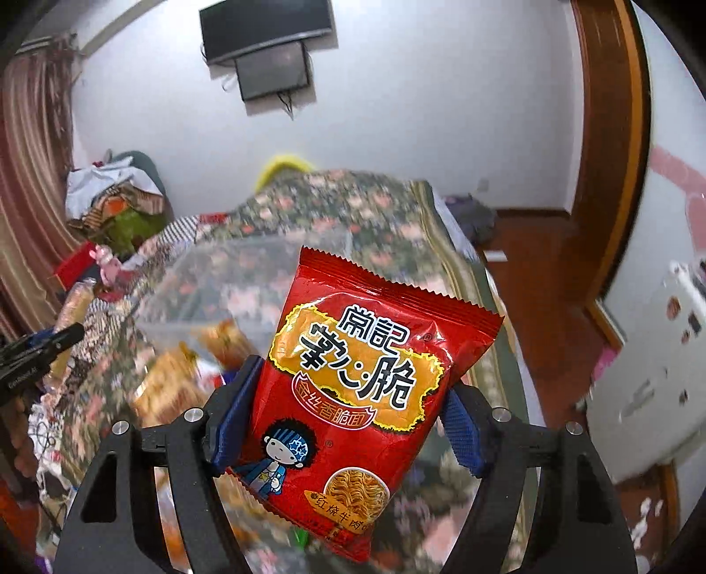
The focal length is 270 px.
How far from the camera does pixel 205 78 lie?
1068mm

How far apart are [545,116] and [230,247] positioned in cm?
202.7

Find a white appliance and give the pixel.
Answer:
(653, 375)

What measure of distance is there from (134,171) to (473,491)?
2.00 m

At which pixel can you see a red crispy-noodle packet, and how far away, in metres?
[353, 398], 0.087 metres

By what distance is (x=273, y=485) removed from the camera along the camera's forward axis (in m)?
0.08

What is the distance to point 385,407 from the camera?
0.09 metres

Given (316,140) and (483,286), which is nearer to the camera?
(483,286)

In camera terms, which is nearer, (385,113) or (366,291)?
(366,291)

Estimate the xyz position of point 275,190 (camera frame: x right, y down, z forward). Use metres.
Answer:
(-0.203, -0.300, 0.740)

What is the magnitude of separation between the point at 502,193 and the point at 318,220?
1.57 meters

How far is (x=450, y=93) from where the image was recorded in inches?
46.09

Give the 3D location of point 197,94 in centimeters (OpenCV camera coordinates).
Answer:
(-88.2, -118.8, 112.3)

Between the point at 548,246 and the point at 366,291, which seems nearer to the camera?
the point at 366,291

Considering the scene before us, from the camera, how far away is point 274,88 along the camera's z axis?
111.3 cm

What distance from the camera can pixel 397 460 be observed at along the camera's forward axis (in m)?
0.08

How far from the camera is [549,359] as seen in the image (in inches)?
33.20

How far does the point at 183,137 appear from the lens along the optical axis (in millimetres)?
1286

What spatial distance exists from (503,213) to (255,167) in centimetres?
169.2
